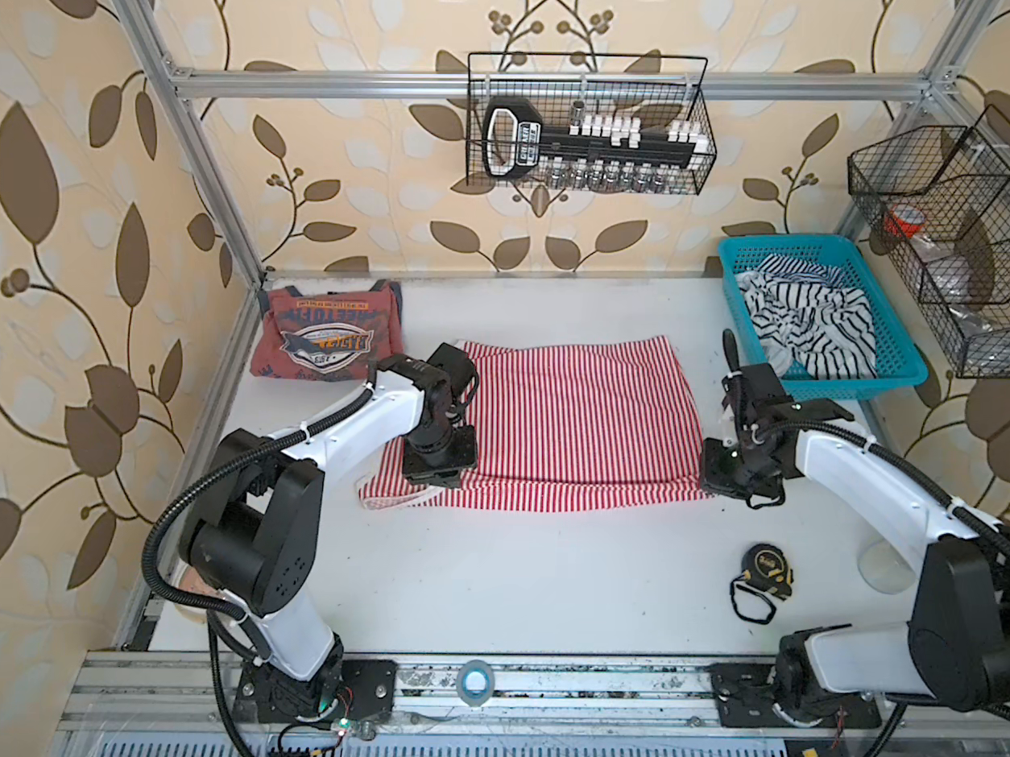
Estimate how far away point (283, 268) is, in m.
1.266
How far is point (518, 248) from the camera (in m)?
1.209
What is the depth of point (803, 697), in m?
0.686
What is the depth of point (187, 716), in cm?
74.3
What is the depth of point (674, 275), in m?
1.254
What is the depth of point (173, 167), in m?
1.001
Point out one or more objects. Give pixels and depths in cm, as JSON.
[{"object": "red capped plastic bottle", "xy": [905, 218], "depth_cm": 89.6}, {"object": "black tape measure", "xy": [765, 566], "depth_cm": 83.0}, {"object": "round blue button", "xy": [475, 680], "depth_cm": 76.9}, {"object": "black white striped garment", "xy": [805, 315], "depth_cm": 109.0}, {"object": "black socket set tool", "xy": [600, 151], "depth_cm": 84.7}]
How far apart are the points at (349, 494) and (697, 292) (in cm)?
77.9
